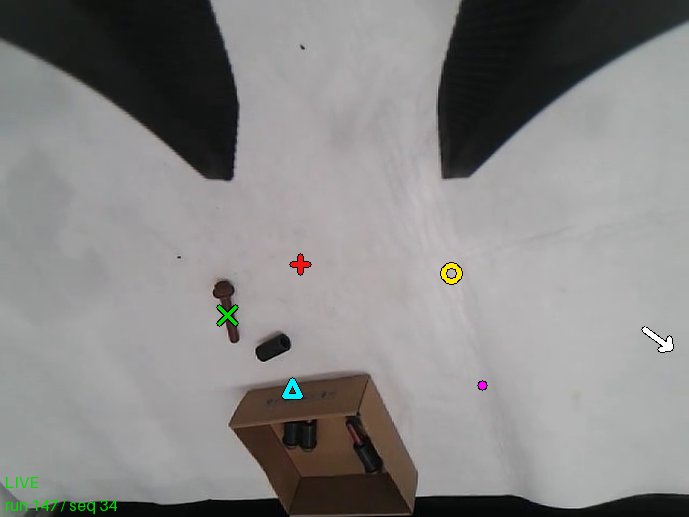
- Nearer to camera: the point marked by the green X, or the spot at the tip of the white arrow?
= spot at the tip of the white arrow
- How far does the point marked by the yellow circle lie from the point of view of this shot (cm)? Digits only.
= 45.4
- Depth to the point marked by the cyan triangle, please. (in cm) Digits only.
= 57.2
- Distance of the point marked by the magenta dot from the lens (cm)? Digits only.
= 51.0
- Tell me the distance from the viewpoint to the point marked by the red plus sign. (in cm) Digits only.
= 49.0
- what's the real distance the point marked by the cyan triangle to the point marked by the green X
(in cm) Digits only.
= 10.9
